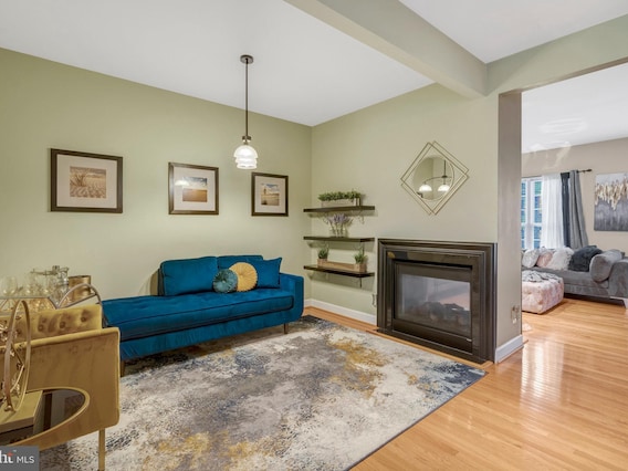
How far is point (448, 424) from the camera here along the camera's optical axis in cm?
209

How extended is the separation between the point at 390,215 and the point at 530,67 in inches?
74.1

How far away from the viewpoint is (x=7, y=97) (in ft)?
9.45

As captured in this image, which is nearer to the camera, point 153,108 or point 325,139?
point 153,108

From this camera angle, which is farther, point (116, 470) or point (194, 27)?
point (194, 27)

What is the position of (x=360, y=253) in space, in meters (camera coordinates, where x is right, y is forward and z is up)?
(0.60, 4.32, -0.23)

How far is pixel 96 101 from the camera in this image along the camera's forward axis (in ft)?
10.8

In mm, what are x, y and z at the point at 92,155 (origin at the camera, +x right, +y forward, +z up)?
(-2134, 3266, 771)

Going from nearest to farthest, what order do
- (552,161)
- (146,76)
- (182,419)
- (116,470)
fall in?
(116,470) → (182,419) → (146,76) → (552,161)

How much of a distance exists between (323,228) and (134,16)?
323 centimetres

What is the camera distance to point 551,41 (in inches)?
105

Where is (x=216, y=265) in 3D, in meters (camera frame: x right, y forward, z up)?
(-1.10, 3.82, -0.34)

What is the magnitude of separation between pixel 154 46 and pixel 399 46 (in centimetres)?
200

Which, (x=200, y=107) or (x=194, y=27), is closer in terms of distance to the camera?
(x=194, y=27)

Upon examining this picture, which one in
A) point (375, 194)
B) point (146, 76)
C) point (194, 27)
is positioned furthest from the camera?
point (375, 194)

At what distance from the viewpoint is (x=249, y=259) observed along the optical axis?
4087mm

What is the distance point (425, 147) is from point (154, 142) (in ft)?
9.58

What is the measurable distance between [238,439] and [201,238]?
2.56m

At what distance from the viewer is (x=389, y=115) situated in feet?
13.0

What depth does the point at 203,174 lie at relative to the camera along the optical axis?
13.2 feet

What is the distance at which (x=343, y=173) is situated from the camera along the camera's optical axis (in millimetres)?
4591

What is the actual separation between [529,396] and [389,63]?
2.94 m

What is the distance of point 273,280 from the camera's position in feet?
12.9
